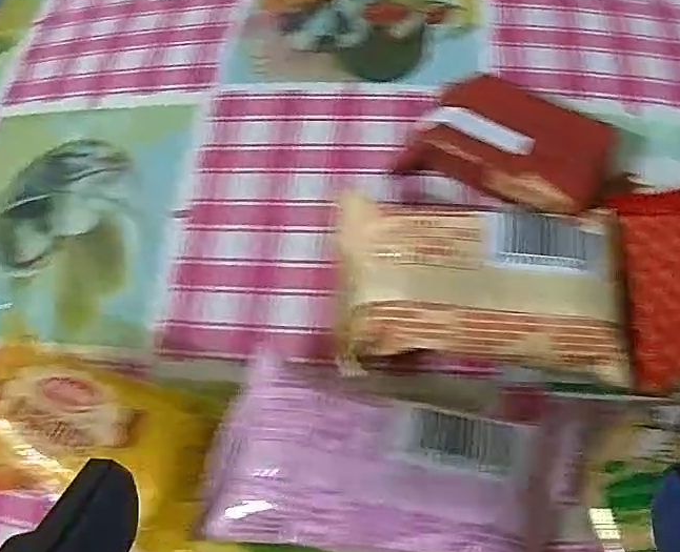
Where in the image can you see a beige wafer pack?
(484,290)

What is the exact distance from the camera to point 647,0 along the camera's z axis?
0.278 metres

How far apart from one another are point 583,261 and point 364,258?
0.069 m

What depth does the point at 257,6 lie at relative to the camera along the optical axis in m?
0.299

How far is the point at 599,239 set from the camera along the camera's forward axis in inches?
7.84

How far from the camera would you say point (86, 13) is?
1.040 feet

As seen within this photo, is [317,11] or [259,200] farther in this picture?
[317,11]

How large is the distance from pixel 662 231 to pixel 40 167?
0.874 feet

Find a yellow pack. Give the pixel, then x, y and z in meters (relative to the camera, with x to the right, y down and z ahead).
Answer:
[68,432], at (-0.079, 0.045, 0.173)

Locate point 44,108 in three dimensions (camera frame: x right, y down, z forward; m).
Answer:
(-0.147, -0.082, 0.290)

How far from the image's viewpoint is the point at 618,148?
248 millimetres

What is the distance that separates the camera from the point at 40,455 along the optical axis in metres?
0.168

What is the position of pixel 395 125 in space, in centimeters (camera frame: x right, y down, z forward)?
(2.2, -6.2, 26.2)

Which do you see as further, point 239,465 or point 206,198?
point 206,198

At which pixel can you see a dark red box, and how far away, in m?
(505, 148), 0.224 m

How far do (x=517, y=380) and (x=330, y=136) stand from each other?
4.88 inches

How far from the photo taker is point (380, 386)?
0.218 metres

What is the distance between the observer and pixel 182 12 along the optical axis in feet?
0.999

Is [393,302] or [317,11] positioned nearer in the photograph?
[393,302]

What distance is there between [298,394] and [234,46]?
18.1 cm

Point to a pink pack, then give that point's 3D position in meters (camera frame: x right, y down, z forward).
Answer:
[384, 469], at (0.012, 0.052, 0.168)

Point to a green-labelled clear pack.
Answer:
[647,479]
